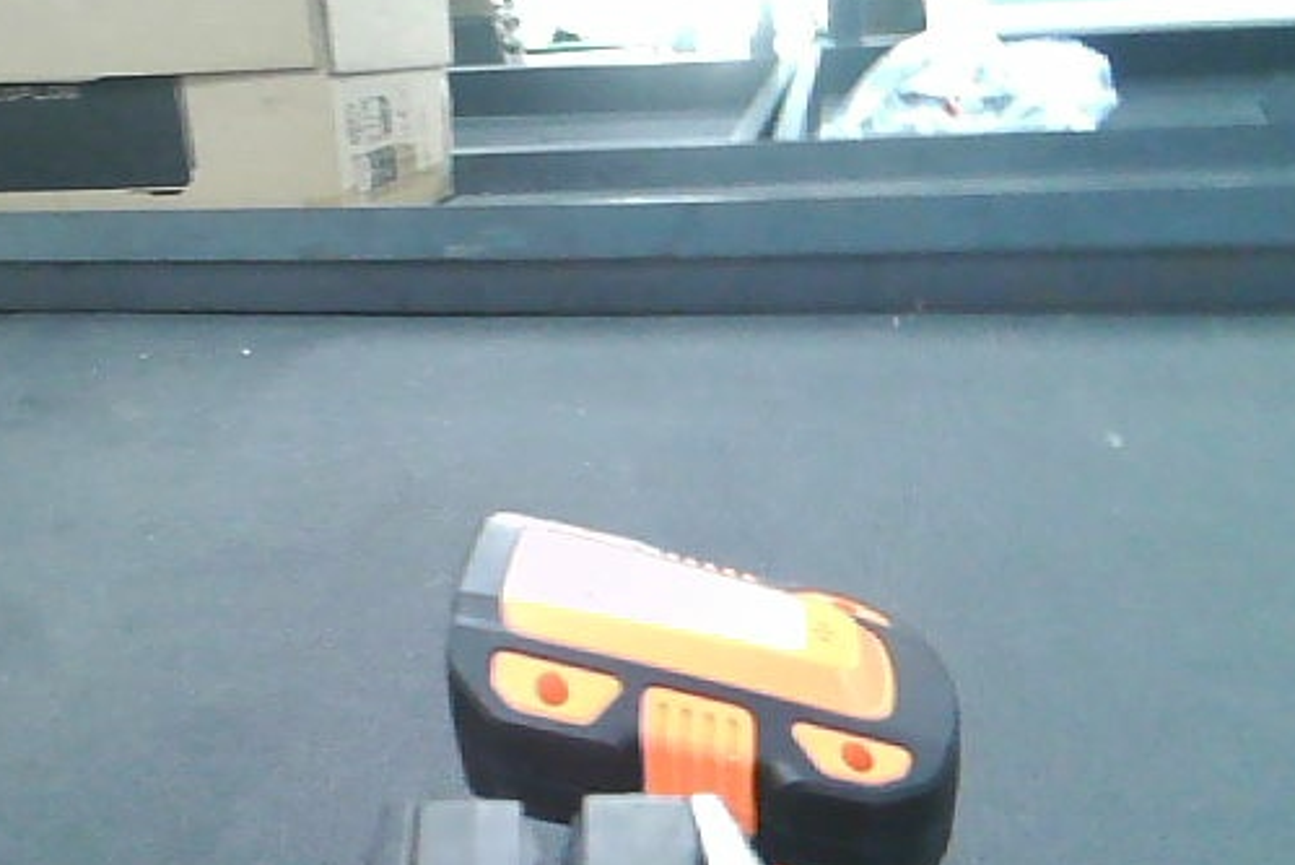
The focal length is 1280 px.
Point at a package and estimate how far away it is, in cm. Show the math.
Pixel: (245, 138)
Edge pixels: (103, 81), (105, 208)
Apparent span = sqrt((105 - 103)^2 + (208 - 81)^2) = 127 px
Real span: about 9.1 cm
Distance = focal length * real span / apparent span = 1280 * 9.1 / 127 = 91.7 cm
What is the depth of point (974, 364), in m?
0.76
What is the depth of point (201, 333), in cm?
94.4
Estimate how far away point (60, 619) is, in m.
0.62
